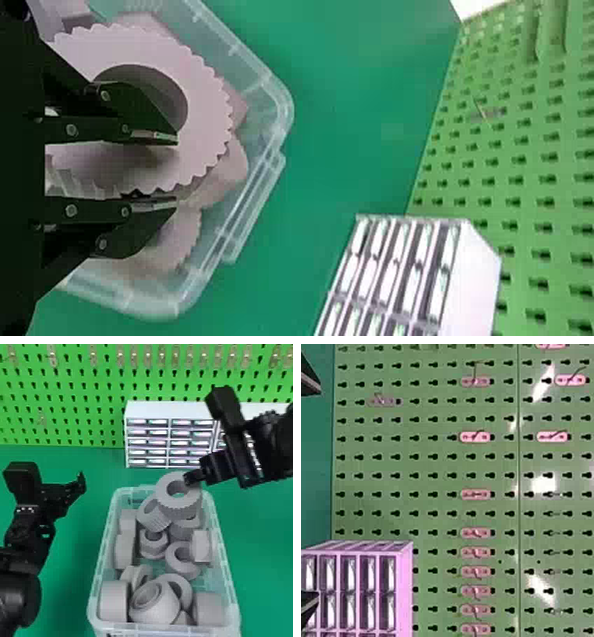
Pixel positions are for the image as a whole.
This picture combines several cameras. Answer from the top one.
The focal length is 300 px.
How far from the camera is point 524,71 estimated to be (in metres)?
0.73

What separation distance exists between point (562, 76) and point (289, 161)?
63.8cm

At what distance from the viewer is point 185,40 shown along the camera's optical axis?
0.35 m

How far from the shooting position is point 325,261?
1.881ft

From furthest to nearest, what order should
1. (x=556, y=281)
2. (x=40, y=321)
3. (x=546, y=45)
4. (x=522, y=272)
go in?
1. (x=546, y=45)
2. (x=522, y=272)
3. (x=556, y=281)
4. (x=40, y=321)

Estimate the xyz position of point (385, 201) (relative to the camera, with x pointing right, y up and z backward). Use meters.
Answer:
(0.202, -0.070, -0.699)

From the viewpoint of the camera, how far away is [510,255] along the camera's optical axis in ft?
1.75

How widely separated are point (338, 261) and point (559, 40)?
0.75m

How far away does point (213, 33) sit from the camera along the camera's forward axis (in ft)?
1.06

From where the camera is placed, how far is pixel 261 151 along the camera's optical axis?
35.1 centimetres

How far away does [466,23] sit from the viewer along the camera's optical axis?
40.03 inches

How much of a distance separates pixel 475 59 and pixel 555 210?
541 millimetres

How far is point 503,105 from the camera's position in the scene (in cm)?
72.2

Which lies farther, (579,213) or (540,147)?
(540,147)

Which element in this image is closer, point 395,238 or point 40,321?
point 40,321

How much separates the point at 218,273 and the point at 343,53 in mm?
506

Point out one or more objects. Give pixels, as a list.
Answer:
- gray ring (208,111)

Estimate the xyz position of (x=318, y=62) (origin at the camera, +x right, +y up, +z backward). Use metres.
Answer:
(0.041, 0.218, -0.608)
